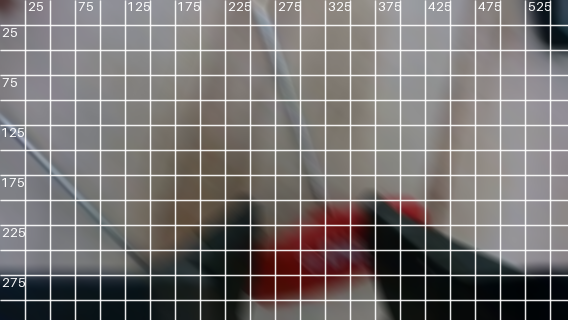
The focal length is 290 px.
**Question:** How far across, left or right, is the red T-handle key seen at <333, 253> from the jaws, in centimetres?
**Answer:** right: 0.7 cm

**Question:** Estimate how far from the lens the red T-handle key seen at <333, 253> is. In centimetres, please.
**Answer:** 10.1 cm

